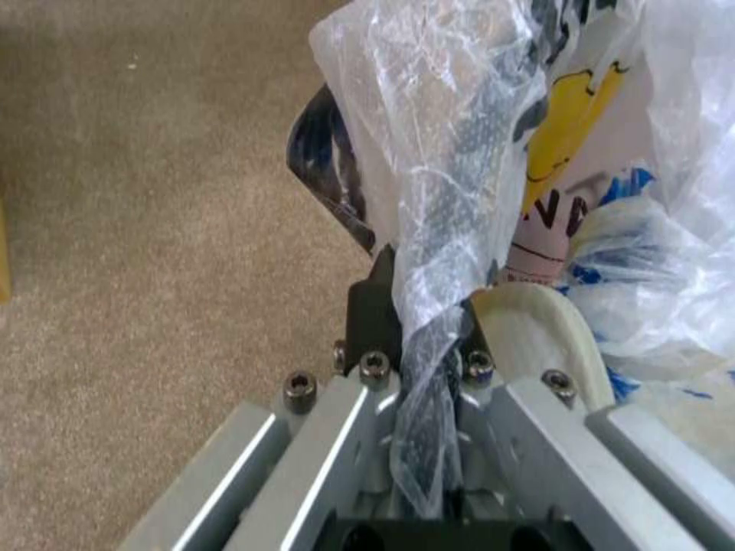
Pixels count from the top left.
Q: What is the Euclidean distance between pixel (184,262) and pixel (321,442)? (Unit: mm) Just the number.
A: 413
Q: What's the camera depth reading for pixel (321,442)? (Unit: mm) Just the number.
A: 74
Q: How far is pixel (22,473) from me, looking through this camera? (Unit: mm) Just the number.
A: 306
